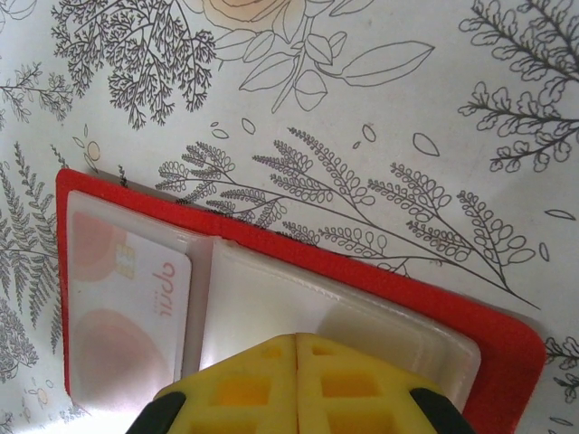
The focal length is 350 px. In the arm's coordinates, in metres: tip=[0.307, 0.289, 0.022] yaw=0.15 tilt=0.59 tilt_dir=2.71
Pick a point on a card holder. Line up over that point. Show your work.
Card holder: pixel (167, 300)
Where the gripper would land: (310, 338)
Error right in the image: about -0.045 m
Error up in the image: about 0.007 m
Image right, in the arm's axes = (cos(yaw), sin(yaw)) = (cos(0.15), sin(0.15)) = (0.989, 0.149)
Image up, in the arm's axes = (-sin(yaw), cos(yaw)) = (-0.149, 0.989)
Move = error right * image right + error up * image up = -0.045 * (0.989, 0.149) + 0.007 * (-0.149, 0.989) = (-0.046, 0.000) m
Target = tip + move = (0.307, 0.289) + (-0.046, 0.000) = (0.261, 0.289) m
Length of the move = sqrt((-0.046)^2 + 0.000^2) = 0.046 m
Lined up before the move (within 0.02 m)? 0.046 >= 0.02, so no
